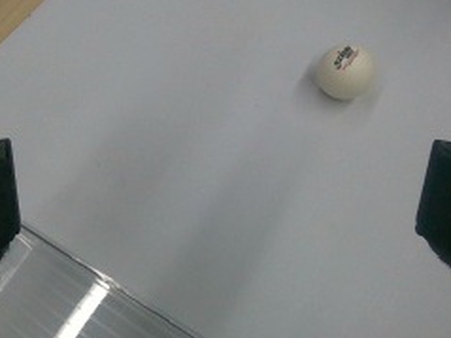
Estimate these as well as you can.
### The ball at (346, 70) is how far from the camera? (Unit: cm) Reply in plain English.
28.5 cm.

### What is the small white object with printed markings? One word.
Ball

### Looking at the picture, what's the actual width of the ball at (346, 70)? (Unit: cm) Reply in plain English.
About 4.1 cm.

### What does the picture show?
A white ball with printed markings sits on a pale surface, with a clear plastic object at the lower left and dark gripper fingers at both sides.

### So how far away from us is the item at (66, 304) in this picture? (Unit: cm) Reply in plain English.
Around 26.6 cm.

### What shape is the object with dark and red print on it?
It is round, like a sphere.

